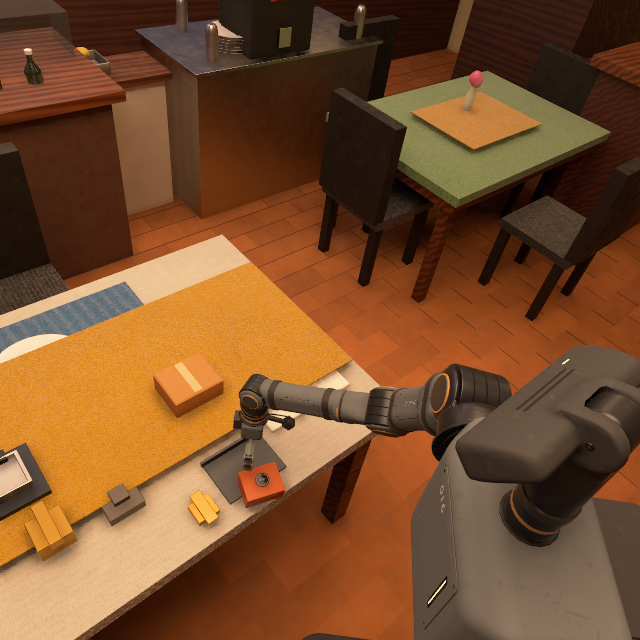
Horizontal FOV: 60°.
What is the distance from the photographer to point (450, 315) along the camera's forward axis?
3.093 metres

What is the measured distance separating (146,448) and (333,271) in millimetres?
1966

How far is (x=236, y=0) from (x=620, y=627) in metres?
3.106

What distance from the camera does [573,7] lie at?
12.073 ft

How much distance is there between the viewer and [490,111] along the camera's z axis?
126.77 inches

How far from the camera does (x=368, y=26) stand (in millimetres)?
3409

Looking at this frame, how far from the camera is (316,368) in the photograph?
1.701 metres

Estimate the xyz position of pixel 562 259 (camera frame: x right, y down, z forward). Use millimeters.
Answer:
(1239, -309, 2823)

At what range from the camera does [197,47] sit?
9.839 ft

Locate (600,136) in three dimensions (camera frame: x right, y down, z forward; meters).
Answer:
(1.648, -1.078, 3.244)

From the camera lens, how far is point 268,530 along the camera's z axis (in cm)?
211.2

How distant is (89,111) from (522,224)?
222.3 centimetres

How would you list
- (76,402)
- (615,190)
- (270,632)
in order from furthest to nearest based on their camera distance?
(615,190), (270,632), (76,402)

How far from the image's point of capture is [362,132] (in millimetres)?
2602

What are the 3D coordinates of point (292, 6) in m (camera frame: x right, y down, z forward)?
(-0.146, -1.660, 2.924)

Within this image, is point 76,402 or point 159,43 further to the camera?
point 159,43

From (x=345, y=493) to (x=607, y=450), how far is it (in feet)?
5.335

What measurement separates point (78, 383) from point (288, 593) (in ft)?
3.472

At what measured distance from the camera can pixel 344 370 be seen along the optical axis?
1.749 metres

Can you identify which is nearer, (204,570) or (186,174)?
(204,570)

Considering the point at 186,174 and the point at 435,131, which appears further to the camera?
the point at 186,174

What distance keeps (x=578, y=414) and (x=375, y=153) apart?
2281mm

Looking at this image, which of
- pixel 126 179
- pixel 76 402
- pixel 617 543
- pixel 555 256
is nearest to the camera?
pixel 617 543
